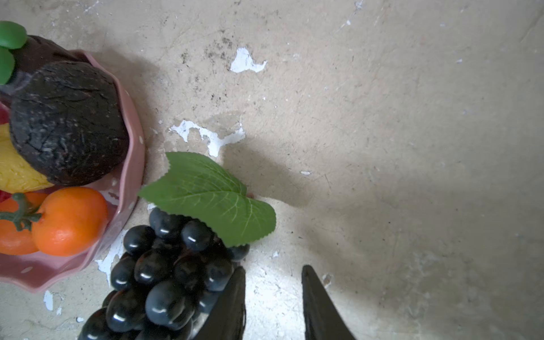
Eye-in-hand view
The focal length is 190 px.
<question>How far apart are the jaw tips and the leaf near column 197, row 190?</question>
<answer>Around 0.057 meters, I'd say.</answer>
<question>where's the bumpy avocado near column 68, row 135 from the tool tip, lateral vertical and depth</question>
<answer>Should be 0.127 meters to the left, 0.053 meters up and 0.051 meters forward.</answer>
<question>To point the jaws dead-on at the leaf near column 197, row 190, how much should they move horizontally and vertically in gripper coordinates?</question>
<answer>Aligning the claw with the leaf near column 197, row 190 in the gripper's frame takes 0.040 meters to the left and 0.033 meters up.</answer>
